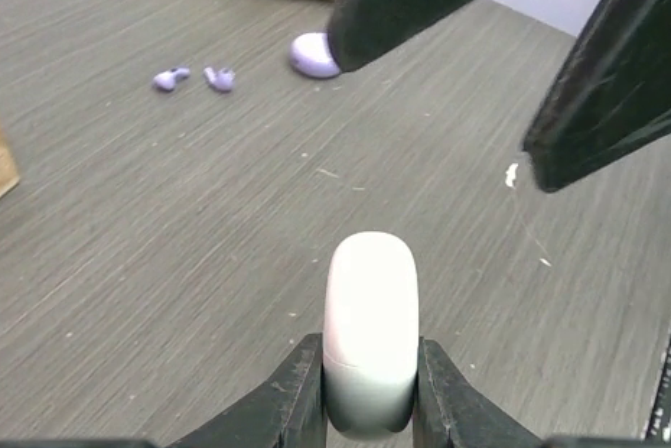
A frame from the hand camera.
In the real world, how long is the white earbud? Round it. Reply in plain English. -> The estimated length of the white earbud is 5 centimetres.
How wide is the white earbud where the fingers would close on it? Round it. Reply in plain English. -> The width across the white earbud works out to 2 centimetres.
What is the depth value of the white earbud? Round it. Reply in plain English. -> The distance between the camera and the white earbud comes out to 12 centimetres.
